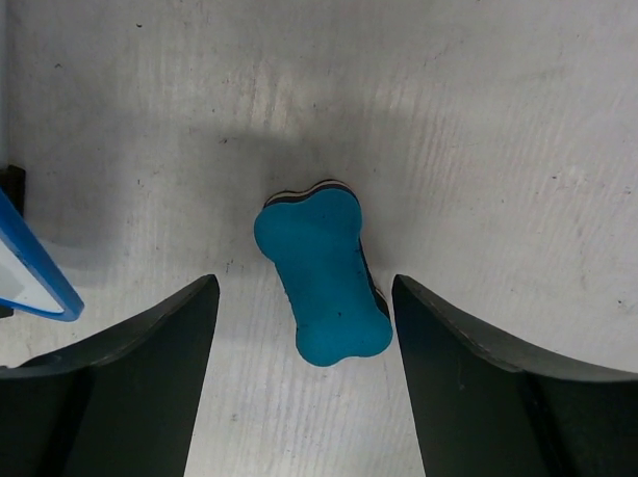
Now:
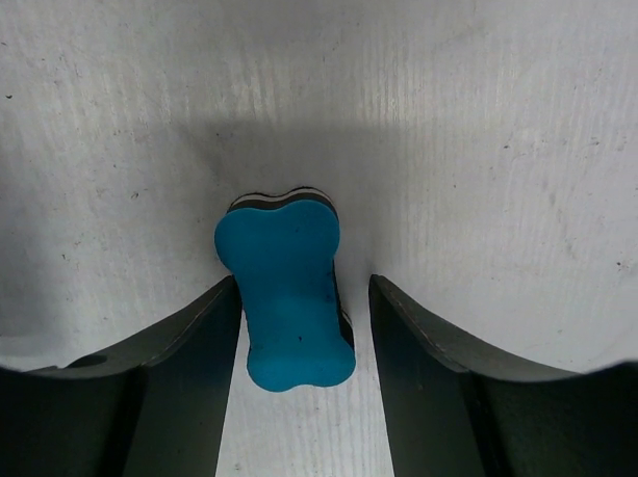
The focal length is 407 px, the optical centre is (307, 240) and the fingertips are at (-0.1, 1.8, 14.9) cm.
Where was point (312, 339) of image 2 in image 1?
[351, 313]
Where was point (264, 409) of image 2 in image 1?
[276, 368]
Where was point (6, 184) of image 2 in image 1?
[108, 102]
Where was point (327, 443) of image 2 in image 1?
[324, 411]
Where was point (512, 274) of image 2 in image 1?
[529, 290]
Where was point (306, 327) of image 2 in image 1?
[344, 304]
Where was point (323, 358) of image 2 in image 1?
[362, 330]
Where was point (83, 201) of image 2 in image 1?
[174, 134]
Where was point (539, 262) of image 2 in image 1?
[554, 284]
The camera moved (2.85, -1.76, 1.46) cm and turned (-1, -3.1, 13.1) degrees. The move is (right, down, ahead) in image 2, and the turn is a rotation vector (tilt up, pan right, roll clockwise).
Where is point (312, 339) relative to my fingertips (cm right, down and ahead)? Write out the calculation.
In image 1: (351, 313)
Lens distortion: small
Corrected for the turn = (351, 313) rotated by (1, 3.1, -13.1) degrees = (388, 292)
Parallax in x = 388 - 312 = 76 px
Pixels from centre = 388 - 307 = 81 px
Depth = (focal length * move right - pixels from centre * move ahead) / parallax = (407 * 2.85 - 81 * 1.46) / 76 = (1159.95 - 118.26) / 76 = 1041.69 / 76 = 13.7 cm
Right of the camera = (x - centre x) * depth / focal length = (312 - 307) * 13.7 / 407 = 0.2 cm
Down from the camera = (y - centre y) * depth / focal length = (339 - 240) * 13.7 / 407 = 3.3 cm
From the fingertips = (right, down, depth) - fingertips = (0.2, 3.3, 13.7) - (-0.1, 1.8, 14.9) = (0.3, 1.5, -1.2) cm
Between the fingers? yes
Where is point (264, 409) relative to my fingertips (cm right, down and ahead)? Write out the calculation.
In image 1: (276, 368)
Lens distortion: small
Corrected for the turn = (276, 368) rotated by (1, 3.1, -13.1) degrees = (327, 361)
Parallax in x = 327 - 264 = 63 px
Pixels from centre = 327 - 307 = 20 px
Depth = (focal length * move right - pixels from centre * move ahead) / parallax = (407 * 2.85 - 20 * 1.46) / 63 = (1159.95 - 29.2) / 63 = 1130.75 / 63 = 17.9 cm
Right of the camera = (x - centre x) * depth / focal length = (264 - 307) * 17.9 / 407 = -1.9 cm
Down from the camera = (y - centre y) * depth / focal length = (409 - 240) * 17.9 / 407 = 7.4 cm
From the fingertips = (right, down, depth) - fingertips = (-1.9, 7.4, 17.9) - (-0.1, 1.8, 14.9) = (-1.8, 5.6, 3.0) cm
Between the fingers? no
